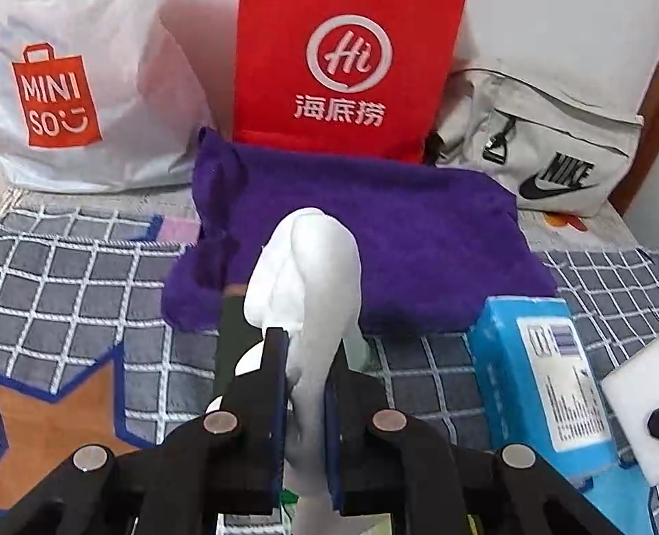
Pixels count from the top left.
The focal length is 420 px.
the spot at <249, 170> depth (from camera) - 44 centimetres
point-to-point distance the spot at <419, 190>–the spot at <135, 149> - 32 centimetres
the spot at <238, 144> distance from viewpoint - 44 centimetres
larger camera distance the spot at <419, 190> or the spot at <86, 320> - the spot at <419, 190>
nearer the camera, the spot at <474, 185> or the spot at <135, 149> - the spot at <135, 149>
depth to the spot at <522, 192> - 50 centimetres
